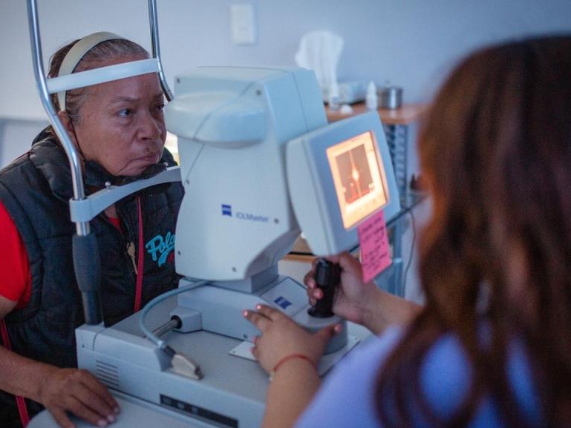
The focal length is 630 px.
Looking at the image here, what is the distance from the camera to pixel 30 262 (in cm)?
110

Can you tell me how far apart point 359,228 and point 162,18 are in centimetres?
205

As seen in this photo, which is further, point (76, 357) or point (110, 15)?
point (110, 15)

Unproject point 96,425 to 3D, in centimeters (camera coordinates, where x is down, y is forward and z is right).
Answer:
(31, 90, -27)

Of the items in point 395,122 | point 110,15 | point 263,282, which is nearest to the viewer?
point 263,282

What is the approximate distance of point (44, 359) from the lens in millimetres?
1157

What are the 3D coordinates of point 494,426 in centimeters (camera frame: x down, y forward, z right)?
(18, 56, 18)

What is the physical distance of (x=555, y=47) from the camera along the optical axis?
22.4 inches

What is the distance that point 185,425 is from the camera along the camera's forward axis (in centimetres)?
89

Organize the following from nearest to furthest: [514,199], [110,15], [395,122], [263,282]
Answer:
[514,199], [263,282], [395,122], [110,15]

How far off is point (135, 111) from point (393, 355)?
0.79 m

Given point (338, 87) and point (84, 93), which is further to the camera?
point (338, 87)

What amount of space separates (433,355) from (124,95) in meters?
0.81

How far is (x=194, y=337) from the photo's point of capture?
3.34 feet

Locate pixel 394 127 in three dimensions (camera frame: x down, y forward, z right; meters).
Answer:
(-0.30, 2.19, 0.37)

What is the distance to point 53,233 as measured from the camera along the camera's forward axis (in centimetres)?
111

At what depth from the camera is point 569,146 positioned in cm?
53

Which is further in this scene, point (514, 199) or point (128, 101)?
point (128, 101)

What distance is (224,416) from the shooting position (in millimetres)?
864

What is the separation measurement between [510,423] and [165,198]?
36.5 inches

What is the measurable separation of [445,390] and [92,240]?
0.60 meters

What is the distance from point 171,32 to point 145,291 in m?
1.68

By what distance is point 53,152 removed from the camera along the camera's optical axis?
116 centimetres
